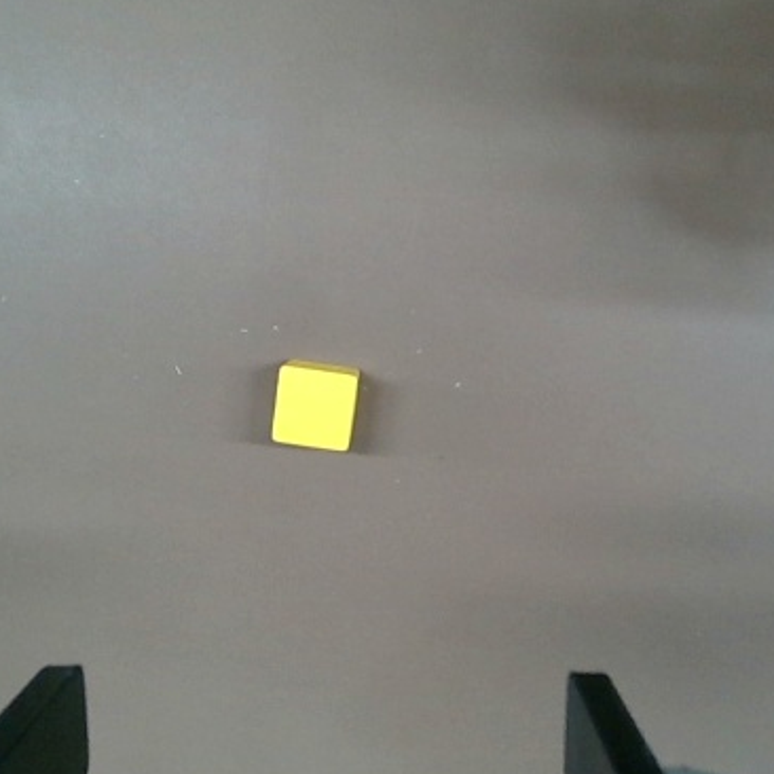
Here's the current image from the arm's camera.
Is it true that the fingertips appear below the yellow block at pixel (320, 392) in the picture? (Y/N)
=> Y
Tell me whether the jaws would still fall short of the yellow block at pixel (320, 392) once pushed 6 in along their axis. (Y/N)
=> Y
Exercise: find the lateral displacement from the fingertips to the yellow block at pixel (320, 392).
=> Left 2.8 cm
